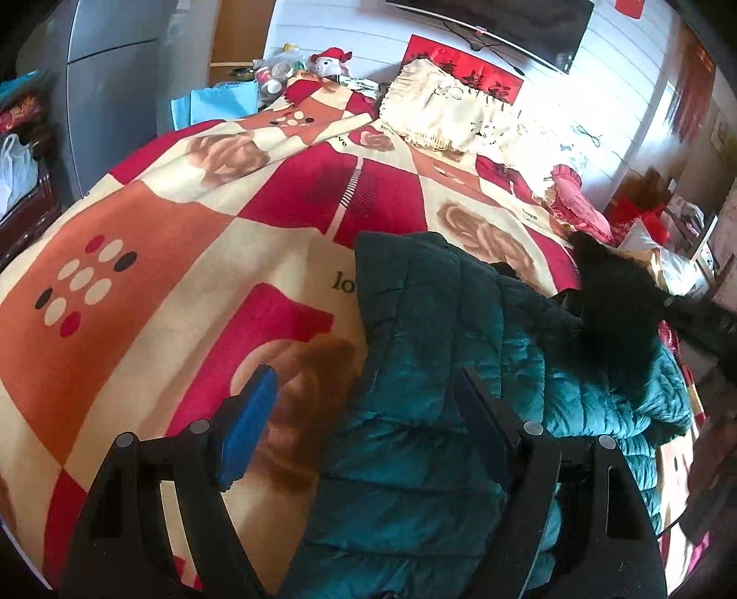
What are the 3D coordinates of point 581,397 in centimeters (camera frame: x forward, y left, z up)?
(18.9, -19.6, -8.7)

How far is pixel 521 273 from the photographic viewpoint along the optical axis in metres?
0.408

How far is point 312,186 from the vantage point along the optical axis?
1.331ft

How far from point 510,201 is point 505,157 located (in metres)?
0.224

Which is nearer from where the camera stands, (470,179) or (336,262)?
(336,262)

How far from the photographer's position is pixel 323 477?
0.500 ft

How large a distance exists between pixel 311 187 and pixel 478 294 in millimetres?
298

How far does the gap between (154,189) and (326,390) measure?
38.2 cm

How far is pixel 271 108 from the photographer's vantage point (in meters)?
0.697

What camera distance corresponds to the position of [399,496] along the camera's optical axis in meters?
0.142

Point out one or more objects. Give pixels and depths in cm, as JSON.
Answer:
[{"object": "cream pillow", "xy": [442, 110], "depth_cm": 80.3}, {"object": "teal quilted jacket", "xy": [442, 378], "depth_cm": 19.0}, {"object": "patterned blanket", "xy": [138, 258], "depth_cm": 24.2}]

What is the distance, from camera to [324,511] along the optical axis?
0.134 m

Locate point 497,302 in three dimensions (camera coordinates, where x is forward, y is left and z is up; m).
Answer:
(0.235, -0.120, -0.001)

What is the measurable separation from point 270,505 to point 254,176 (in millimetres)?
419

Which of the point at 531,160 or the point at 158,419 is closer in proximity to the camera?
the point at 158,419

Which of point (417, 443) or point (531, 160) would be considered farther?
point (531, 160)

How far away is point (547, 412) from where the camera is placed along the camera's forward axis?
182 mm

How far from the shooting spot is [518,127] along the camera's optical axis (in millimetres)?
851
